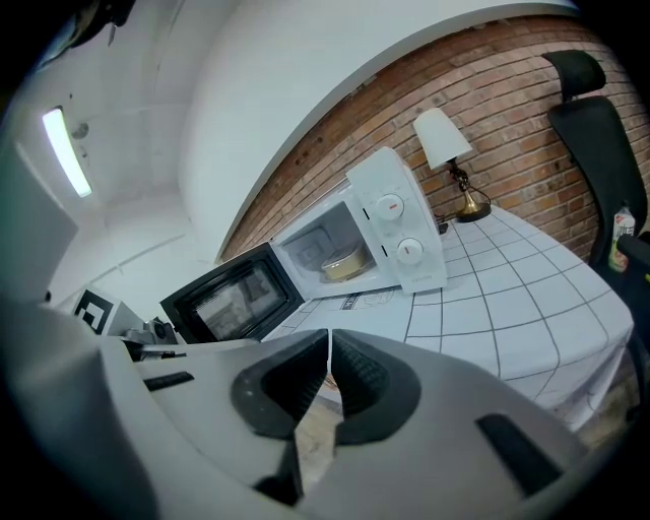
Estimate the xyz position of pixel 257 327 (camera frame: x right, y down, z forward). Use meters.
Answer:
(-0.207, 0.207, 0.404)

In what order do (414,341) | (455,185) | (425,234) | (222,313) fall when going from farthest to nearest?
(455,185) > (222,313) > (425,234) > (414,341)

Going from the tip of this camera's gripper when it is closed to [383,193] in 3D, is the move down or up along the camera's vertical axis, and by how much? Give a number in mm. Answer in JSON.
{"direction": "up", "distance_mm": 149}

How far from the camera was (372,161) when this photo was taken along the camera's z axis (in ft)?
0.659

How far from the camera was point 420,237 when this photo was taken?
0.695 feet

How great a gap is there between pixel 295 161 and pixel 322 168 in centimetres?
19.9

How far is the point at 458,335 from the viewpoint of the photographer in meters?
0.148

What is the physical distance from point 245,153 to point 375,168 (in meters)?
1.005

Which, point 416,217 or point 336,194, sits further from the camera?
point 336,194

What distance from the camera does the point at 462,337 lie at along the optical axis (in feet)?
0.466

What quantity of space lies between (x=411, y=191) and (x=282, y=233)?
34.6cm

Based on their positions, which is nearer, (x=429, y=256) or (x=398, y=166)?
(x=398, y=166)

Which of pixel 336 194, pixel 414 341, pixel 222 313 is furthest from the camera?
pixel 222 313

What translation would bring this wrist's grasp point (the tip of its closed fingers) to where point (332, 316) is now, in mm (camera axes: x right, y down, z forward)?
(18, 98, 267)

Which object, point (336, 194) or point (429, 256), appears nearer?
point (429, 256)

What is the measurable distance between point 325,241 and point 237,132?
0.958 m

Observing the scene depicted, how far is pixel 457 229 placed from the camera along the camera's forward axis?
407 mm

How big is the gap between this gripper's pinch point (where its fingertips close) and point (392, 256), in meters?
0.195

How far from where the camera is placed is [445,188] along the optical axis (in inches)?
19.26

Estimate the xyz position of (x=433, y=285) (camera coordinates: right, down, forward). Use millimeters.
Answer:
(180, 50, 232)

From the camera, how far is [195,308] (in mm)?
313

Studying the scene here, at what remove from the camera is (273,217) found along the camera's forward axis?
3.705 ft

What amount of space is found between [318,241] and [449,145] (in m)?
0.580

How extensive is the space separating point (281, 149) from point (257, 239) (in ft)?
2.981

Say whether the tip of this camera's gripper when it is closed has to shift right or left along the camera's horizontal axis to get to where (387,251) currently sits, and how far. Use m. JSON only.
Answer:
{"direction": "right", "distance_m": 0.109}

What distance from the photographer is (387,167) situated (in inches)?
7.60

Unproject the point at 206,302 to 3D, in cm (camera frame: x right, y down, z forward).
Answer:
(-32.2, 12.0, 33.6)
